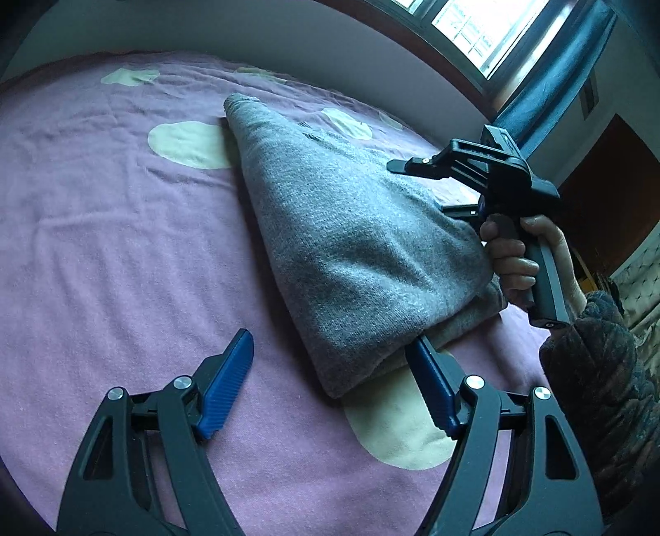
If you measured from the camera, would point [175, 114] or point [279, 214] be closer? Point [279, 214]
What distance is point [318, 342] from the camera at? 10.9 cm
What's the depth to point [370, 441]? 10.9 cm
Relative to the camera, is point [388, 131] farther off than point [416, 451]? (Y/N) Y
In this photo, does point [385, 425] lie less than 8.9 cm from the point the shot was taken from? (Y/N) N
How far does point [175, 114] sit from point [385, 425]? 33.9 cm
